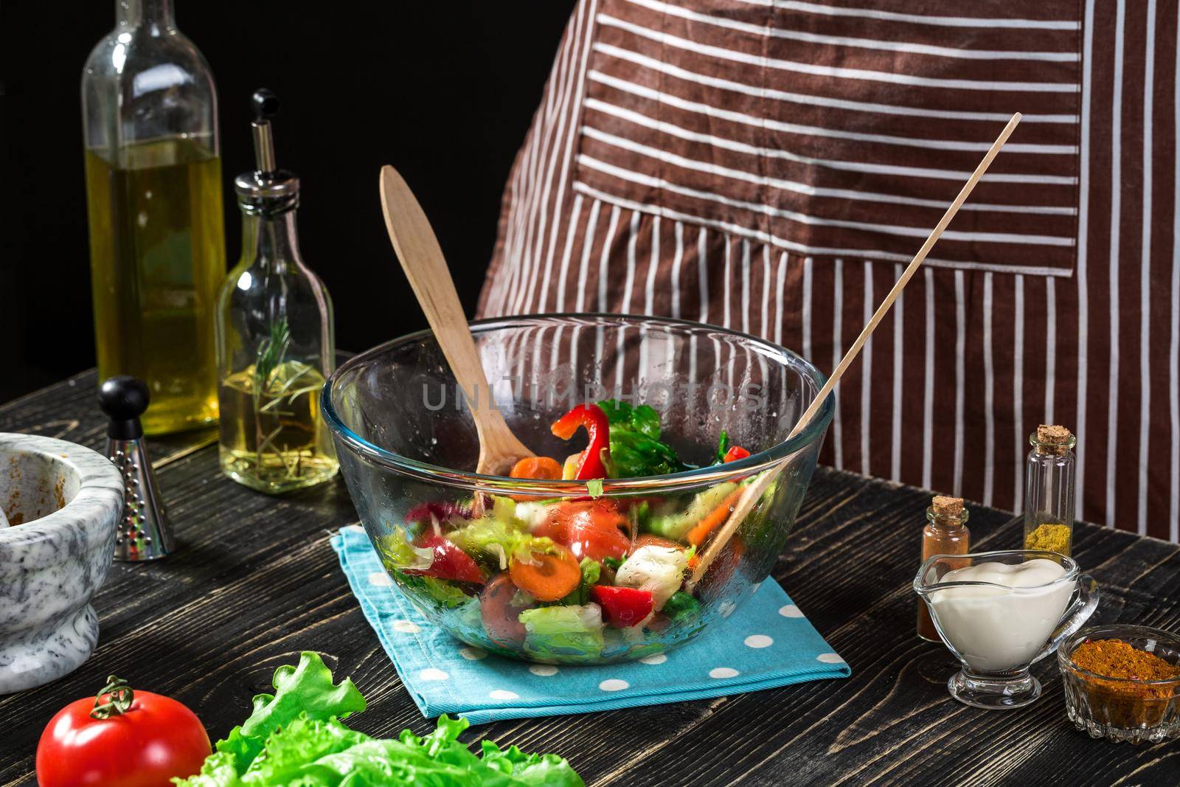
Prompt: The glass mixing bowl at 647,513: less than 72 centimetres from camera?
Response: no

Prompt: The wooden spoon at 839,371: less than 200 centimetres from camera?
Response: yes

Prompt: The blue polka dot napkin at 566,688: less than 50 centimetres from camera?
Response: no

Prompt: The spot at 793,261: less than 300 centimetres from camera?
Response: yes

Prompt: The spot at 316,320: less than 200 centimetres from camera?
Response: yes

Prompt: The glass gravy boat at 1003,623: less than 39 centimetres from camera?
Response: no

